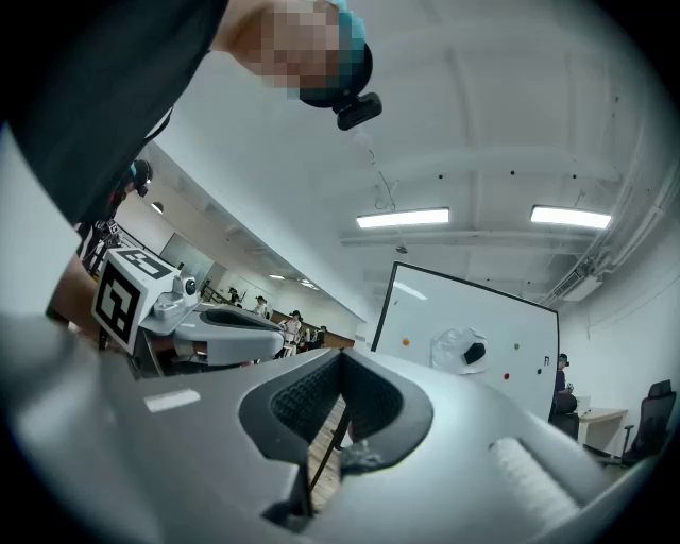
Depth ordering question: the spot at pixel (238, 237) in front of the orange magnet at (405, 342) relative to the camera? no
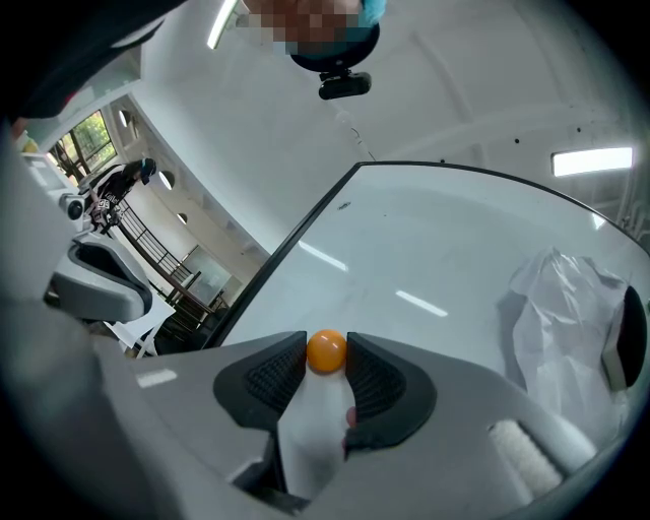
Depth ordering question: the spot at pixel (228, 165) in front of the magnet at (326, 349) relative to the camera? no
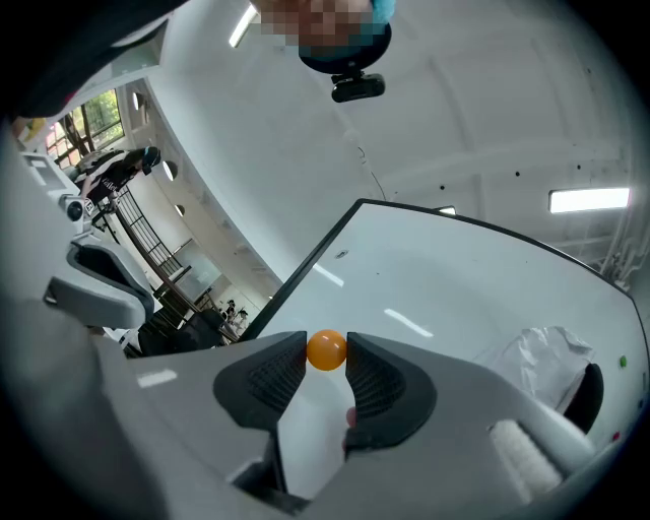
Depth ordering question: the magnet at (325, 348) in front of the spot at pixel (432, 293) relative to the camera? yes
